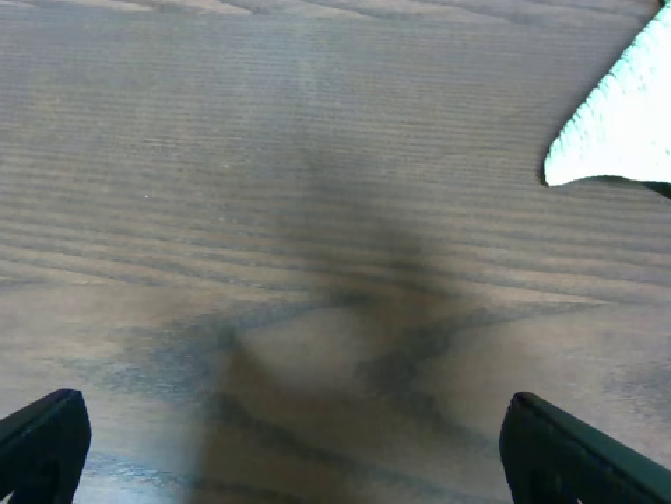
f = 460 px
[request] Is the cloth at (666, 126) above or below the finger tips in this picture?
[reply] above
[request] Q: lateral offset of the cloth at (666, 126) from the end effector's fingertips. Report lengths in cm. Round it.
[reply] right 20
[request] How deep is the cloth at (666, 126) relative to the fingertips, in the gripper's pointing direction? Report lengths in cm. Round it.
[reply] 17
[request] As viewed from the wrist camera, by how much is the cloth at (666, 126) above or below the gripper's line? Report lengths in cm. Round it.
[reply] up 3
